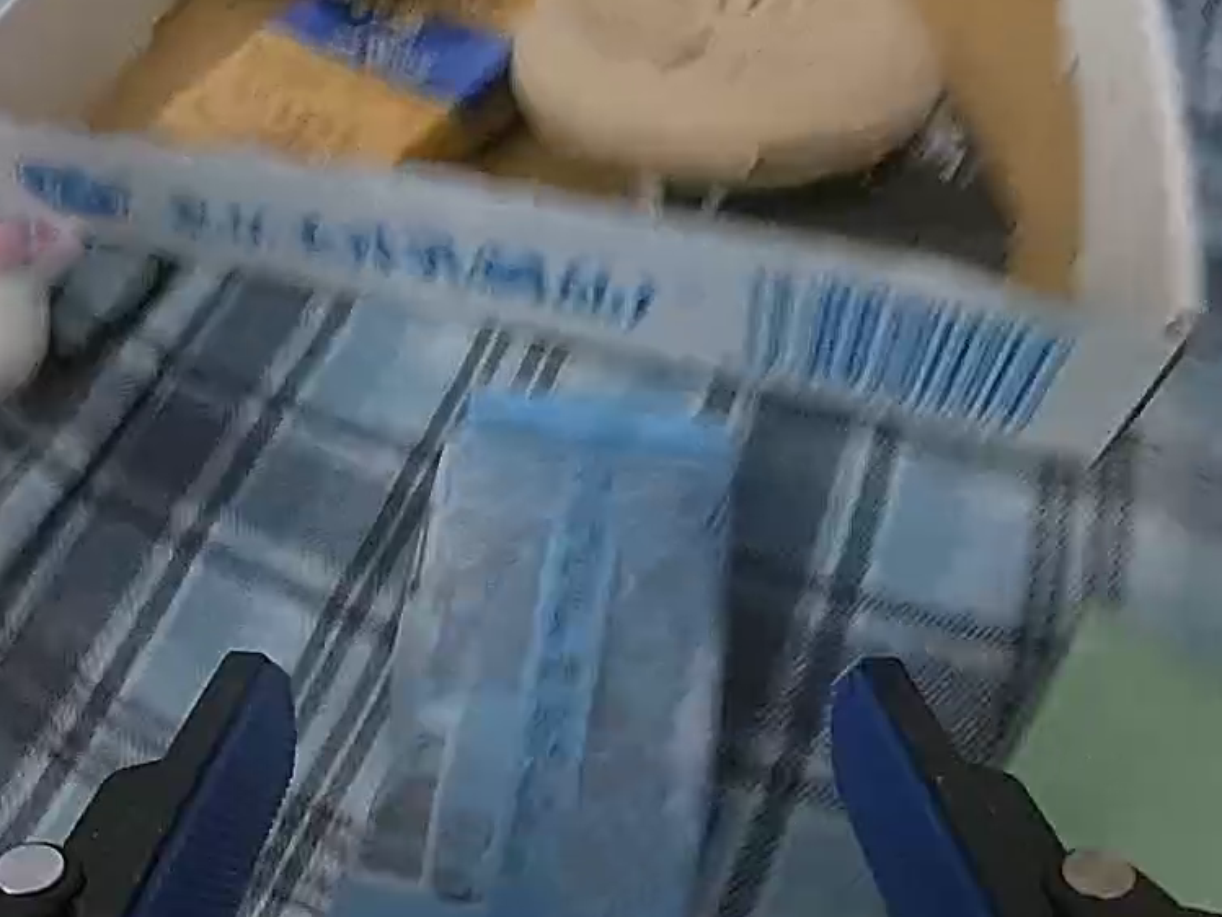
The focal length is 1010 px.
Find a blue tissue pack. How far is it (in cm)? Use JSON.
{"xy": [527, 849], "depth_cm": 10.8}
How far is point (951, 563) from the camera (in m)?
0.15
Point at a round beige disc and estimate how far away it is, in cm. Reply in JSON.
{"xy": [754, 61], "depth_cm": 16.3}
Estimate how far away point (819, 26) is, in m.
0.17
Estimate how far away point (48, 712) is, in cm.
14.6
